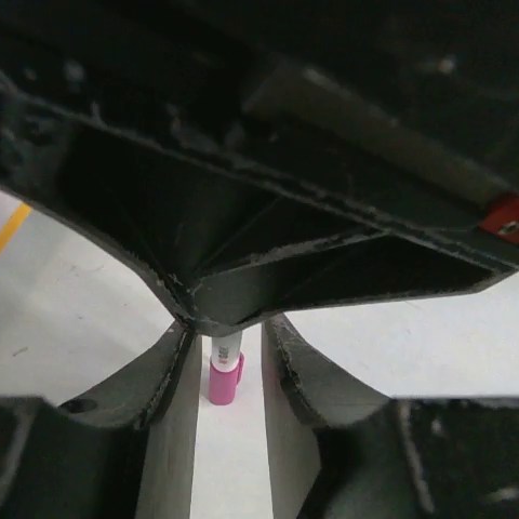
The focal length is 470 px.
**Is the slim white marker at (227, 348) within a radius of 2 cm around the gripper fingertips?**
Yes.

